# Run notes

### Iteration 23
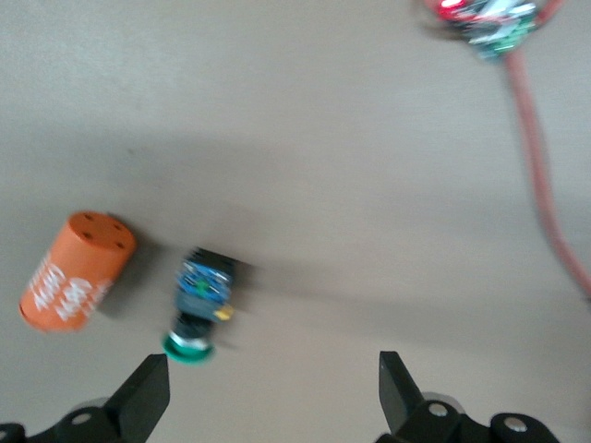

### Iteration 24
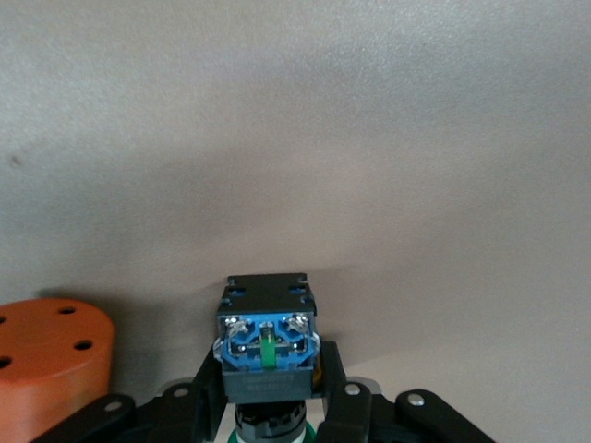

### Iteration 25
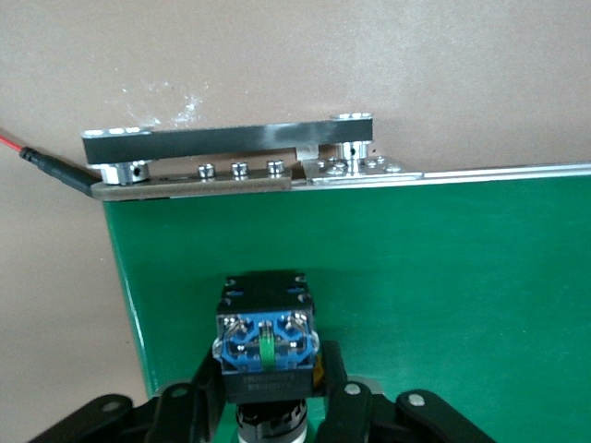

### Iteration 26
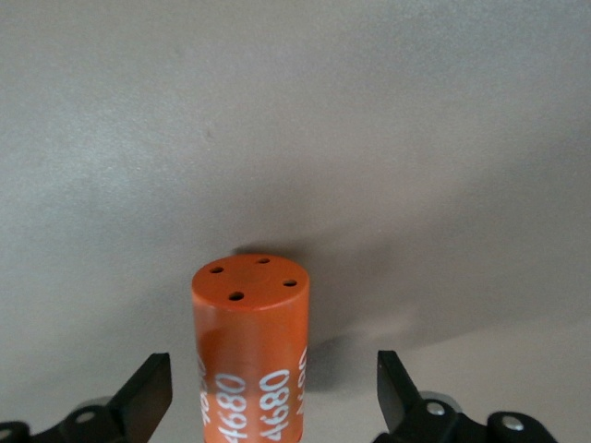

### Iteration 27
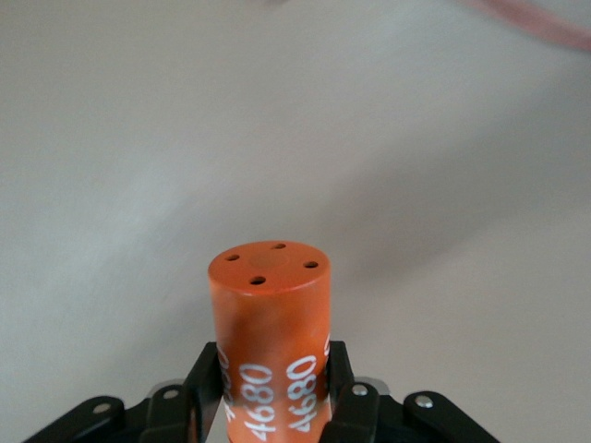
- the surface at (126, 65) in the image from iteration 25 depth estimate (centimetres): 18.9
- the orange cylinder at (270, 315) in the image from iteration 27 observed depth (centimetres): 11.4
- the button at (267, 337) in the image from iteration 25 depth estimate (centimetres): 12.4
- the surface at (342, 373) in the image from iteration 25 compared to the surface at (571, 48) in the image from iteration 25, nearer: surface at (342, 373) in the image from iteration 25
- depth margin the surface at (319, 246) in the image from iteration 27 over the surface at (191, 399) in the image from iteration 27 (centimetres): 12.6
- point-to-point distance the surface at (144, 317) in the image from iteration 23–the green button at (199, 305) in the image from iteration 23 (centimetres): 7.0
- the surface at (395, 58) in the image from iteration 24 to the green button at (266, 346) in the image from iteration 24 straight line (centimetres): 11.1
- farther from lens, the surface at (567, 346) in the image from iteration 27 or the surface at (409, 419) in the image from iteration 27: surface at (567, 346) in the image from iteration 27
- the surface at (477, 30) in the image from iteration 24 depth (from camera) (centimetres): 12.6
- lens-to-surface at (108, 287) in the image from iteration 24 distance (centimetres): 14.0
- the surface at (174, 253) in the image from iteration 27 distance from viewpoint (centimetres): 25.4
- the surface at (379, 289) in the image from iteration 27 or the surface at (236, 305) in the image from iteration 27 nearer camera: surface at (236, 305) in the image from iteration 27
